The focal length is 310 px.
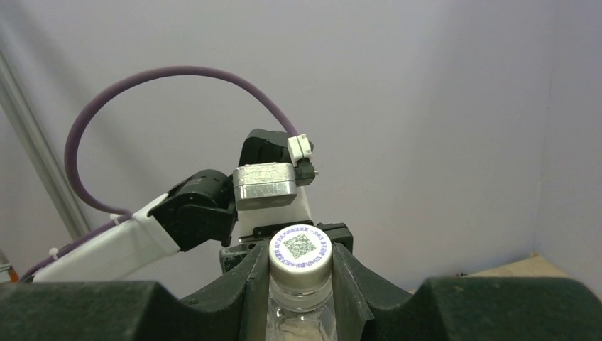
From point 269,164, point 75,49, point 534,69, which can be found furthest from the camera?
point 534,69

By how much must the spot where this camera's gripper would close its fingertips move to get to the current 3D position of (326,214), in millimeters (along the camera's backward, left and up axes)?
(-562, -50, -56)

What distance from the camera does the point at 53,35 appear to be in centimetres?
52.1

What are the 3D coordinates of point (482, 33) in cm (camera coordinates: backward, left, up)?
(-61.4, -35.4, 28.2)

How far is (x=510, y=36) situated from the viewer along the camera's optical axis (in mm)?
623

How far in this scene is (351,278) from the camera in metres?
0.090

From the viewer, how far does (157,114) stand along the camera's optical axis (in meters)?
0.585

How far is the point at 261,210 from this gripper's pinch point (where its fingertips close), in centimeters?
10.1

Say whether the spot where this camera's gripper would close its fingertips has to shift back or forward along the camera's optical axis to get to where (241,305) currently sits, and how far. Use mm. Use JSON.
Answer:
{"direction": "back", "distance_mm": 79}

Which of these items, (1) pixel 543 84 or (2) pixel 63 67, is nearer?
(2) pixel 63 67

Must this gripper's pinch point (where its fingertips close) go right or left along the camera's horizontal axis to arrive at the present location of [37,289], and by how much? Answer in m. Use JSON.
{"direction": "left", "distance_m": 0.027}

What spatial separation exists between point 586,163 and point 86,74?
993mm

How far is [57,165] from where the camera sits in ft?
1.865

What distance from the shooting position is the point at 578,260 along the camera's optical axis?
0.698 meters

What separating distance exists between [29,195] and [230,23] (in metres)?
0.634

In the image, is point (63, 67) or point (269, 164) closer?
point (269, 164)

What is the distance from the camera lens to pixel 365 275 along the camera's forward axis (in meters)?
0.093

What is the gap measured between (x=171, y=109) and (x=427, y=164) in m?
0.552

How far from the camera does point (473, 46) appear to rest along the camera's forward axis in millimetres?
621

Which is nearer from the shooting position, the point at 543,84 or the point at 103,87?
the point at 103,87

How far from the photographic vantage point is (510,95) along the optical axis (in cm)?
66.6

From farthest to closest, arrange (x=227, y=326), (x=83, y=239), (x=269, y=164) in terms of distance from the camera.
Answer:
(x=83, y=239) > (x=269, y=164) > (x=227, y=326)

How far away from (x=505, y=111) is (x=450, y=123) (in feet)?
0.429

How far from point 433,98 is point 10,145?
0.933 metres

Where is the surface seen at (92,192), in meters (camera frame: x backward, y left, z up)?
(-0.615, 0.431, -0.038)

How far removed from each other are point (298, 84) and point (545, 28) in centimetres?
52.1

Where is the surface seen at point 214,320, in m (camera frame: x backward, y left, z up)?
(-0.044, 0.013, -0.021)
